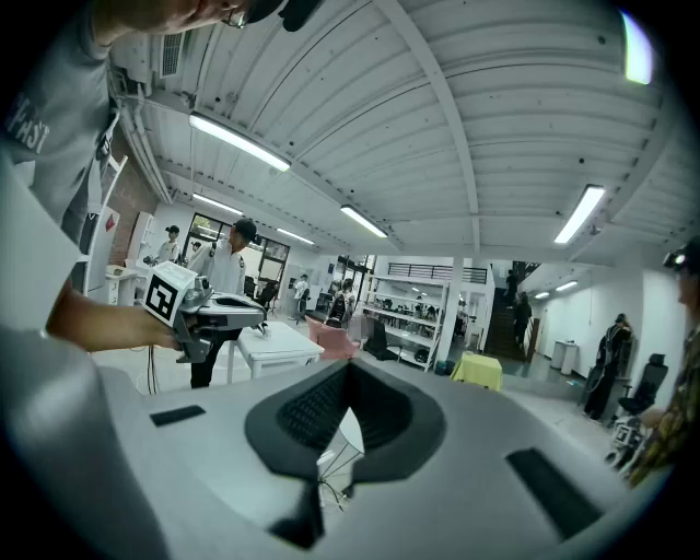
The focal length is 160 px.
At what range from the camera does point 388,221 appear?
3145 millimetres

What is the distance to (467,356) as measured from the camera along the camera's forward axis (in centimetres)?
211.9

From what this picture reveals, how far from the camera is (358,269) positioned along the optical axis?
17.255 ft

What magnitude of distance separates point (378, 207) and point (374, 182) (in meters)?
0.653

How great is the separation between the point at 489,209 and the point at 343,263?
155.53 inches

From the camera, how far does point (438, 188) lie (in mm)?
1854

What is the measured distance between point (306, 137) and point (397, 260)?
4783 millimetres

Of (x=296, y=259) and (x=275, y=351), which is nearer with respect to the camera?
(x=275, y=351)

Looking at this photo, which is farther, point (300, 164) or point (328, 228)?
point (328, 228)

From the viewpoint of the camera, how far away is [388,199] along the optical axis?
2406mm

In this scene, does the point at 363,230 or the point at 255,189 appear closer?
the point at 255,189

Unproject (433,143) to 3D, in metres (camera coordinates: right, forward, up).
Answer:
(0.847, 1.238, 1.300)

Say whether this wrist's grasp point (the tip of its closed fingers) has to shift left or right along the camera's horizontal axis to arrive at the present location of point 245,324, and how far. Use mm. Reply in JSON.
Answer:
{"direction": "left", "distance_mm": 158}

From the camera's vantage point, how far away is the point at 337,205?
2559mm

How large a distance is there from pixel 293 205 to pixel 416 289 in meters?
3.638

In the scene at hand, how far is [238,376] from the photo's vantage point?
156.1cm

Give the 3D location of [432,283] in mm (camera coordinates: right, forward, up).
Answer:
(1756, 3148, -119)

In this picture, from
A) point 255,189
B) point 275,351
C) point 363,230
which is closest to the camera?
point 275,351

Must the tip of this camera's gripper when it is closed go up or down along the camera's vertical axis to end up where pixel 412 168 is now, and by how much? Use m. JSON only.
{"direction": "up", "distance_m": 1.326}

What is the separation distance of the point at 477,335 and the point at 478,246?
348.7 cm

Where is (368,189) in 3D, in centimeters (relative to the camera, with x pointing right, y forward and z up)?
(32.7, 229.1, 131.4)

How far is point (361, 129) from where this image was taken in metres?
1.300

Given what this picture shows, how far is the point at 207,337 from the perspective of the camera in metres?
0.228

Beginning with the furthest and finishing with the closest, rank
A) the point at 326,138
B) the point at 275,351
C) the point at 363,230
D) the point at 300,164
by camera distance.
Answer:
the point at 363,230
the point at 300,164
the point at 326,138
the point at 275,351

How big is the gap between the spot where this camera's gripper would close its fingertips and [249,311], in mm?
209

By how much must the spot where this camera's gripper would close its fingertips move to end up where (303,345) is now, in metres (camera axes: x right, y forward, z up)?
(-0.334, 1.149, -0.485)

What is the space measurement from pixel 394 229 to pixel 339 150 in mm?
2127
